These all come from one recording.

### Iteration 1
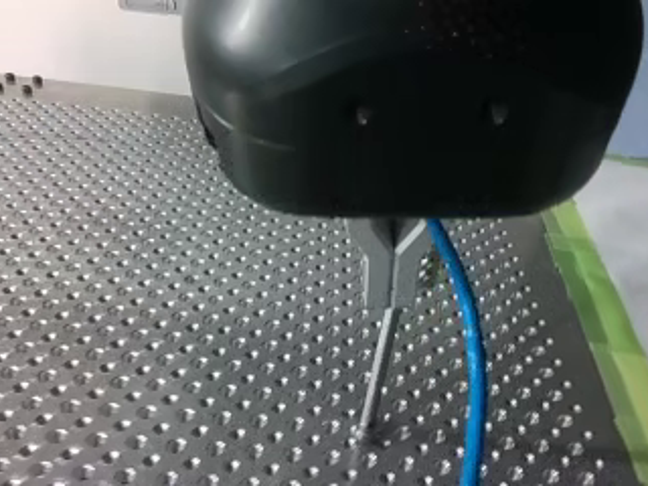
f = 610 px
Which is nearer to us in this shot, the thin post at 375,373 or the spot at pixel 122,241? thin post at 375,373

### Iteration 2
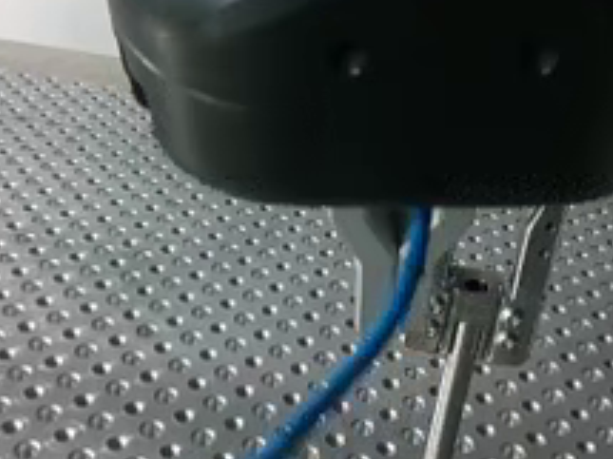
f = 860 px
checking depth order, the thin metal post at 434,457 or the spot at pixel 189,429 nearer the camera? thin metal post at 434,457
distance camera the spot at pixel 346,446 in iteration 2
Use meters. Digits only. 0.332
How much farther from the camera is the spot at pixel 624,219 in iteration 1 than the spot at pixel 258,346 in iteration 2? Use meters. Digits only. 0.213
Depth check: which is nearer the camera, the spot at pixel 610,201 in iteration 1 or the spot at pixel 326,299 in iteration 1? spot at pixel 326,299 in iteration 1
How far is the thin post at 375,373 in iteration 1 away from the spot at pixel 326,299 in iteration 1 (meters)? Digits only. 0.128
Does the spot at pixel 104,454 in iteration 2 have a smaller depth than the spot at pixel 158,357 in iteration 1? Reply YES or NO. YES
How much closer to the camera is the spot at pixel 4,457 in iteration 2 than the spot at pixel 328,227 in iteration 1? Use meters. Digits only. 0.202
